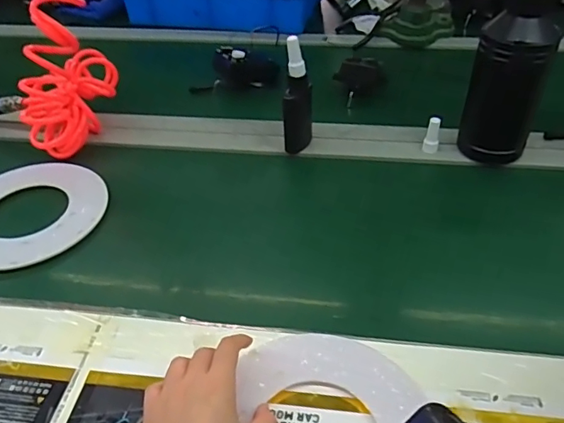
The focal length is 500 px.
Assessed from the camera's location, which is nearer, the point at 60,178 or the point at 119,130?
the point at 60,178

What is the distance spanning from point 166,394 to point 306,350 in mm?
136

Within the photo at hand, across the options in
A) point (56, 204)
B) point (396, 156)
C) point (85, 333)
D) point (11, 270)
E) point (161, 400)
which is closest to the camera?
point (161, 400)

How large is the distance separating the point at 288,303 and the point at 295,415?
0.500 m

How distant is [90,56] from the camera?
2.569ft

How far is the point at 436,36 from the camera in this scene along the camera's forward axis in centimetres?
100.5

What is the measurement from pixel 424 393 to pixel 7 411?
36.1 cm

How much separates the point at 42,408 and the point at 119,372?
0.068 m

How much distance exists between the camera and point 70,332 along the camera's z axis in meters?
0.492

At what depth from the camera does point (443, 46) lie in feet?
3.319

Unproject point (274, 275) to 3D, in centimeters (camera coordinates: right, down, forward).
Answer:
(-1.3, 11.3, 88.8)

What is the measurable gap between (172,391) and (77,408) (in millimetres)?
111

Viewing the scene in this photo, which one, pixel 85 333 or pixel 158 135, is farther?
pixel 158 135

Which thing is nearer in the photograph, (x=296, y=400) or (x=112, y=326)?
(x=296, y=400)

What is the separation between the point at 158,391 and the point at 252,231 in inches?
16.75

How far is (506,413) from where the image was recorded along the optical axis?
42.0 cm

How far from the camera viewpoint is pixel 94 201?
2.102 feet

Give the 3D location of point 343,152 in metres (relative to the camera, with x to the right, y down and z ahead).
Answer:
(0.088, -0.085, 0.721)

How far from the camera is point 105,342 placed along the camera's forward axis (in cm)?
48.5

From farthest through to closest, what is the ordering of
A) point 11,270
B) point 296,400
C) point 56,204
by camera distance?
1. point 56,204
2. point 11,270
3. point 296,400

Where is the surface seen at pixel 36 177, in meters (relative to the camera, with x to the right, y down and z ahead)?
(-0.332, -0.045, 0.681)

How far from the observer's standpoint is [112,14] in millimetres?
1123

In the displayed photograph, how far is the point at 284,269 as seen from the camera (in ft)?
2.910
